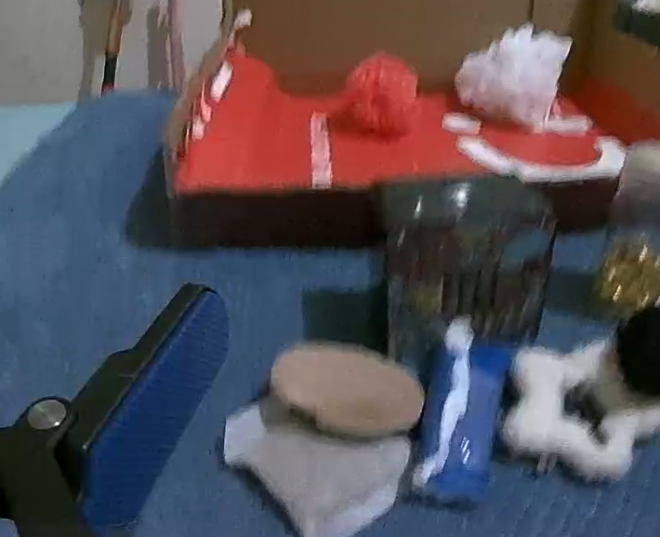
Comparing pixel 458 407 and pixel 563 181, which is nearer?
pixel 458 407

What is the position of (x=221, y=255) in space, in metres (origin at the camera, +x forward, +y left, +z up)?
(0.302, 0.057, 0.005)

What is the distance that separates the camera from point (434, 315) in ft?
0.740

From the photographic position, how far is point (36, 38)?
1.286 metres

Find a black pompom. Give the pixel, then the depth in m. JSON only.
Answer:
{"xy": [656, 349], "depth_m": 0.178}

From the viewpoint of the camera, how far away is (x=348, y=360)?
0.218m

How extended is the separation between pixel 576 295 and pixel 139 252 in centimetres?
22.7

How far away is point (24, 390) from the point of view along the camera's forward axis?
0.214 m

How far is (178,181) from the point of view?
0.930ft

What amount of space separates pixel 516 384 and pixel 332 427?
0.238 feet

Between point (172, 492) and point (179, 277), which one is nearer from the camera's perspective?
point (172, 492)

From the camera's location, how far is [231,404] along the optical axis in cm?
21.6

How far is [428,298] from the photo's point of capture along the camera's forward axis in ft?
0.721

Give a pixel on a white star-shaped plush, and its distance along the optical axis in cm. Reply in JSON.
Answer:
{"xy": [582, 423], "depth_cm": 18.8}

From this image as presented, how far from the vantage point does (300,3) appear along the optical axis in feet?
1.530

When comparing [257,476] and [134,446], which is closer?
[134,446]

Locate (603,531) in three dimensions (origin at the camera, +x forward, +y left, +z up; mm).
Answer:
(157, -80, -90)

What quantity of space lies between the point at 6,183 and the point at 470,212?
1.106 feet

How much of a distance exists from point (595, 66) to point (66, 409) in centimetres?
54.5
